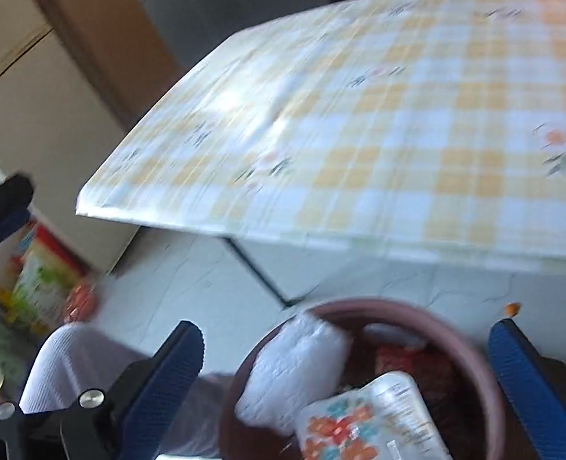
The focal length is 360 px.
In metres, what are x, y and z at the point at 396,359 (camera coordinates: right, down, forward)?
(0.097, 0.115, 0.291)

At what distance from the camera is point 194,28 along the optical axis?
153.4 centimetres

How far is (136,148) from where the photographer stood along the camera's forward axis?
593mm

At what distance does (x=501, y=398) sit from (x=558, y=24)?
0.44 metres

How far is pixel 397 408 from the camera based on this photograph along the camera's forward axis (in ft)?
0.82

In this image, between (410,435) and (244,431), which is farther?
(244,431)

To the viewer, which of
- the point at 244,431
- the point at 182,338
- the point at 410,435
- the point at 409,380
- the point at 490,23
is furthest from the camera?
the point at 490,23

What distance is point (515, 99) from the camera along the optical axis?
0.25m

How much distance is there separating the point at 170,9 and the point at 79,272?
4.095 feet

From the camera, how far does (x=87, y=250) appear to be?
125.1cm

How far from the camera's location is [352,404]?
0.27 meters

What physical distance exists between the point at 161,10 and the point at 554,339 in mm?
1835

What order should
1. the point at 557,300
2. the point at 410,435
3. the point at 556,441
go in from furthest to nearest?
the point at 557,300, the point at 410,435, the point at 556,441

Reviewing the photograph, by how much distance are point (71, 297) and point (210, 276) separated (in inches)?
27.96

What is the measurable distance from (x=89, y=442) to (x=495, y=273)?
2.496 ft

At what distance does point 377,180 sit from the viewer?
10.64 inches

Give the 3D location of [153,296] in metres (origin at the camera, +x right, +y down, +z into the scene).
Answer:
(-0.436, 0.217, 1.125)

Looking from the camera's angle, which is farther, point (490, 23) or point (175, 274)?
point (175, 274)

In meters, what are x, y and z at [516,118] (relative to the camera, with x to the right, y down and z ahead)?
(0.190, -0.094, 0.240)

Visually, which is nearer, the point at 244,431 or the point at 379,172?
the point at 379,172

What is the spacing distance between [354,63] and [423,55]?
3.62 inches

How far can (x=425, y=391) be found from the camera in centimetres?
27.3

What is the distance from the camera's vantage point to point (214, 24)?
163.0 centimetres
